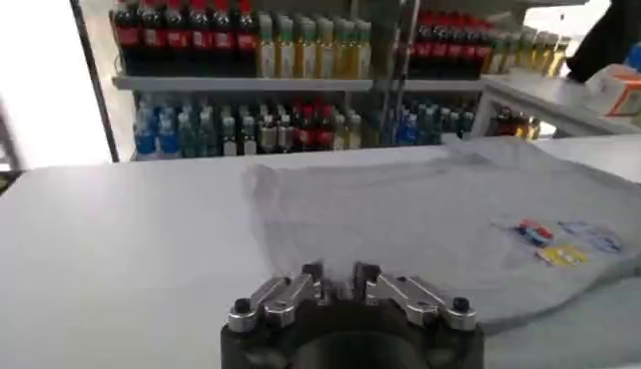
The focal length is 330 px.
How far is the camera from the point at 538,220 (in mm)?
398

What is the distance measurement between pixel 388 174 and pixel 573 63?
1.36 metres

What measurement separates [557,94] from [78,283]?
1.31 metres

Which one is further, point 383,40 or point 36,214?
point 383,40

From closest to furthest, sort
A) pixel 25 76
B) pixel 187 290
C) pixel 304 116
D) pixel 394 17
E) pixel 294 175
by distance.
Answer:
pixel 187 290 → pixel 294 175 → pixel 394 17 → pixel 304 116 → pixel 25 76

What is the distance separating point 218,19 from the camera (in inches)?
41.26

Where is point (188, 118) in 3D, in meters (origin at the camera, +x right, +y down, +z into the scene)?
(-0.462, -0.243, 1.149)

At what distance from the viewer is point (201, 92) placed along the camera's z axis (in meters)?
1.31

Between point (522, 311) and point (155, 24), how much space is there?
116.0 cm

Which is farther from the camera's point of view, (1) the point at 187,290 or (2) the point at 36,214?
(2) the point at 36,214

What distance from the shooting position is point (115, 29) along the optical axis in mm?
982

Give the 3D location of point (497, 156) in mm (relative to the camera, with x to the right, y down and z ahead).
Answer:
(293, -53, 549)

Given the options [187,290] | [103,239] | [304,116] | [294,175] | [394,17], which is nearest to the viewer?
[187,290]

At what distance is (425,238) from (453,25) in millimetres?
1256

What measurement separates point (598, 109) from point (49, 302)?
122.3 centimetres

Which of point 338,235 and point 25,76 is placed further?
point 25,76

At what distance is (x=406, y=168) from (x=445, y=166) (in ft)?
0.22

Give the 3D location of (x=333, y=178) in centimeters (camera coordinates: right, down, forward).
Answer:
(1.5, -1.3, 43.9)

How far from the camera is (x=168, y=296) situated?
263mm

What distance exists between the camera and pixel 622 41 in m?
1.20

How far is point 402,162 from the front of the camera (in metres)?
0.50

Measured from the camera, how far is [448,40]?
1311mm

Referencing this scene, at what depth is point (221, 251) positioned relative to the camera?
1.022 feet
